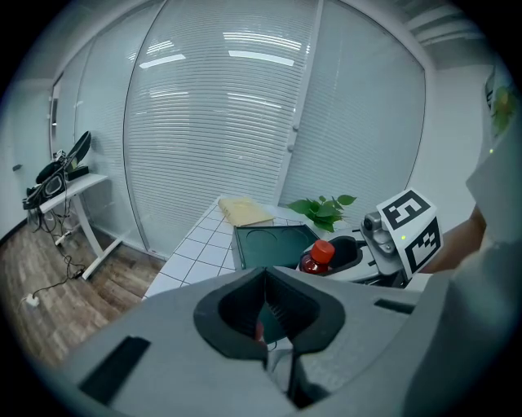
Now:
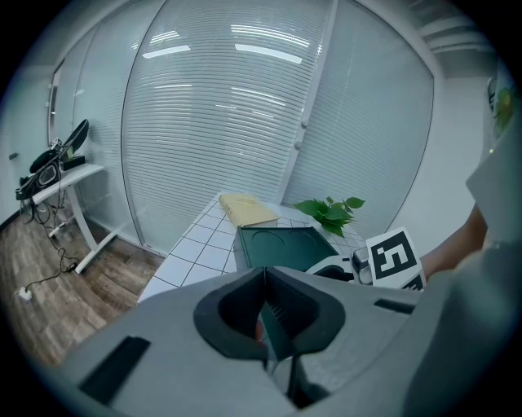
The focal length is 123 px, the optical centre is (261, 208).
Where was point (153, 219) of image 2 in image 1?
[157, 225]
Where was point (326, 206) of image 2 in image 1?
[318, 204]
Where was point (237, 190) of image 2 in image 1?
[236, 194]
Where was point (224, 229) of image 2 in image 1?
[223, 230]
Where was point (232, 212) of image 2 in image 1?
[230, 214]
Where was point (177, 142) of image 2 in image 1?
[177, 150]
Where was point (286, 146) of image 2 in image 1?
[280, 149]
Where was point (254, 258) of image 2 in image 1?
[249, 255]
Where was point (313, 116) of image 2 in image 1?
[304, 119]
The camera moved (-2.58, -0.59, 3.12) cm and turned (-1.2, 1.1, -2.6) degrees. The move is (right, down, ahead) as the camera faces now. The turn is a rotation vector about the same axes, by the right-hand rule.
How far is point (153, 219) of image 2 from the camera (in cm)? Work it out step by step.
In image 1: (157, 225)
Lens distortion: too large to triangulate
Depth ~ 76.8 cm
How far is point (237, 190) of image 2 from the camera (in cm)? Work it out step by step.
In image 1: (236, 194)
Lens distortion: small
Without the rotation = (236, 194) rotated by (1.2, -1.1, 2.6) degrees = (234, 190)
Parallax in x = 234 - 237 = -3 px, too small to triangulate
Depth ~ 67.8 cm
